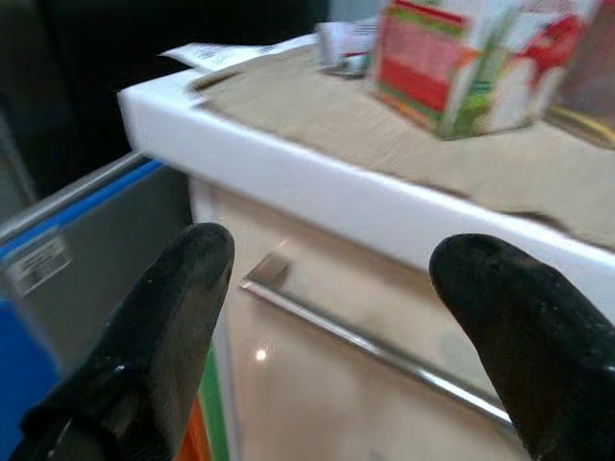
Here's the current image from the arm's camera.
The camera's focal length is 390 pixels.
The point at <440, 111> sits 18.0 cm from the camera.
The counter at <289, 158> is at a depth of 16.7 cm.
The distance between the lens and the point at <310, 195> is 16.9 cm.
In this photo, of the point at <509, 210> and the point at <39, 315>, the more distant one is the point at <39, 315>.
The depth of the point at <467, 130> is 18.4 cm.
As the crow flies, the point at <467, 130> to the point at <310, 195> is 8.4 cm.
In this image, the depth of the point at <387, 263> is roughly 17.0 cm.
